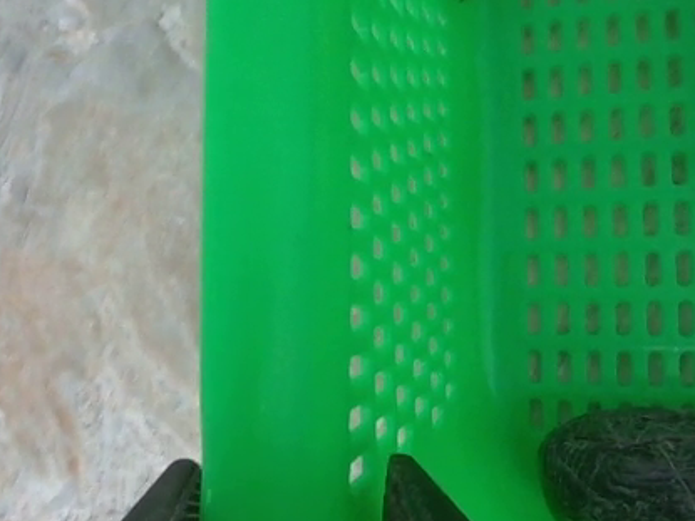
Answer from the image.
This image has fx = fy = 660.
How far away from the viewer does the green basket at (292, 186) sit?
0.084 m
What's the range from the camera to pixel (370, 203)?
0.109 m
Could you estimate how far pixel (252, 406) is from the camera?
0.080 m
